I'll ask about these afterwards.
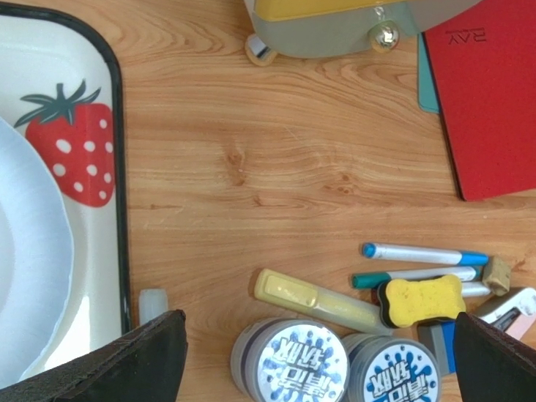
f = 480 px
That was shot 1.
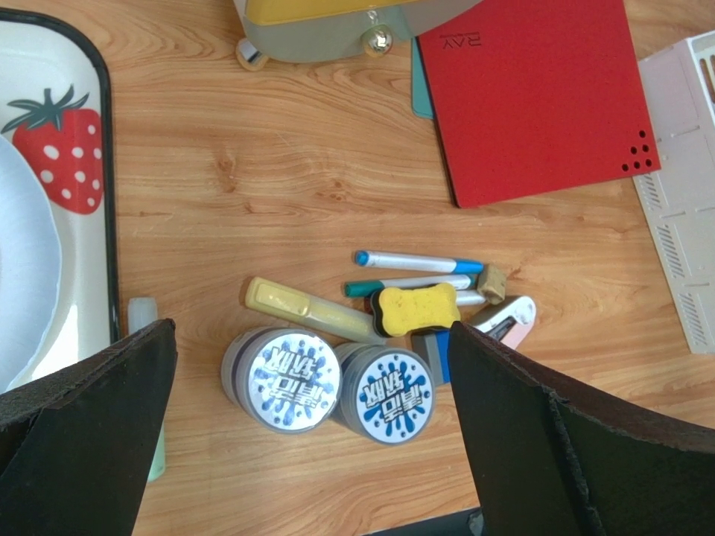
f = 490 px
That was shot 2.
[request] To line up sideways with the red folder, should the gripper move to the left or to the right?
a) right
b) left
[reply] a)
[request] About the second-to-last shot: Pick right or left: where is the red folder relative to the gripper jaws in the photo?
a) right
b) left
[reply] a)
